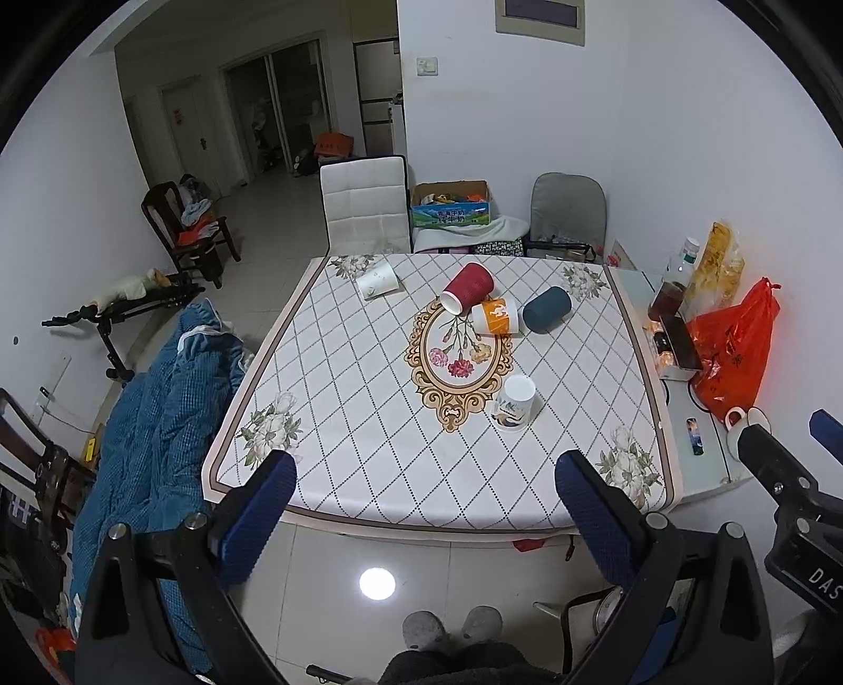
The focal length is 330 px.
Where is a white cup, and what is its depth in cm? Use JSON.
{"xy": [513, 405], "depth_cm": 48.8}
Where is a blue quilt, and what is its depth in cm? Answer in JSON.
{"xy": [162, 427], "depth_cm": 83.8}
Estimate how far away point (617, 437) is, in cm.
51.3
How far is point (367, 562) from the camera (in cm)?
98.8
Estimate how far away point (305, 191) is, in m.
3.221
